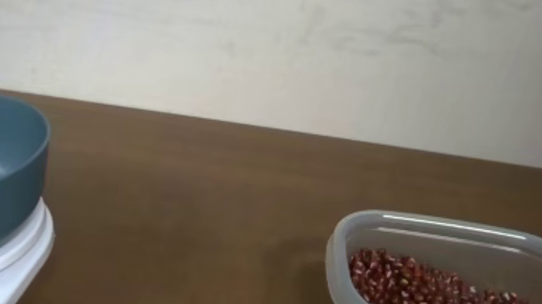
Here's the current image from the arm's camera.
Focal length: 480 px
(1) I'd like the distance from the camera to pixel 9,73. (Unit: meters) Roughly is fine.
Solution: 0.62 meters
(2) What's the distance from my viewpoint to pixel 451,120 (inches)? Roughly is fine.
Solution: 24 inches
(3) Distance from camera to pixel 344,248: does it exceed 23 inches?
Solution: nope
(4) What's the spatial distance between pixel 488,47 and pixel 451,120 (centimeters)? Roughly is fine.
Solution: 9 centimeters
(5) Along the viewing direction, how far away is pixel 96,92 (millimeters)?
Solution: 629 millimeters
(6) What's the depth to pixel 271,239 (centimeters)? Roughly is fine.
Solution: 42 centimeters
